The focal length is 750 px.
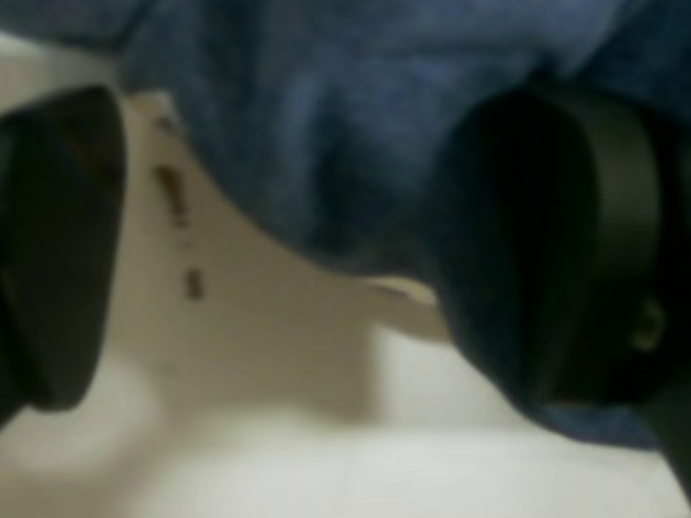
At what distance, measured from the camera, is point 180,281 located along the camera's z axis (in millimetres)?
120

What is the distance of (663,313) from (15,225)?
69 millimetres

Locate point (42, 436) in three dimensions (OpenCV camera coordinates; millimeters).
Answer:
(-48, 28, 121)

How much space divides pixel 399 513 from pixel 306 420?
0.023m

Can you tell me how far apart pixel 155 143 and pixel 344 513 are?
0.068 metres

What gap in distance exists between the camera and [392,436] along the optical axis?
12.9 cm

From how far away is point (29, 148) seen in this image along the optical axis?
0.080 meters

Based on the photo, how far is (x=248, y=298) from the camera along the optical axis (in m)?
0.122

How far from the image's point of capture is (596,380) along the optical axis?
0.084 m

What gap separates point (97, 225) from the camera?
97 mm

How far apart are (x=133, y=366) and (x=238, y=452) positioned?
22mm

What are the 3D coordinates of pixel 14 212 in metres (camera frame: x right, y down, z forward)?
(-0.034, -0.005, 0.077)

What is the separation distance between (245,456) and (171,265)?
1.33 inches

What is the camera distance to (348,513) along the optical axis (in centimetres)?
13.0

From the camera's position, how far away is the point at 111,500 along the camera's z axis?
12.4 centimetres

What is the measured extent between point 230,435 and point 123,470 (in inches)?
0.69

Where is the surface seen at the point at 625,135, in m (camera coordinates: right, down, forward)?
(0.028, -0.013, 0.076)

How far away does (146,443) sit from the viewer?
12.3 centimetres
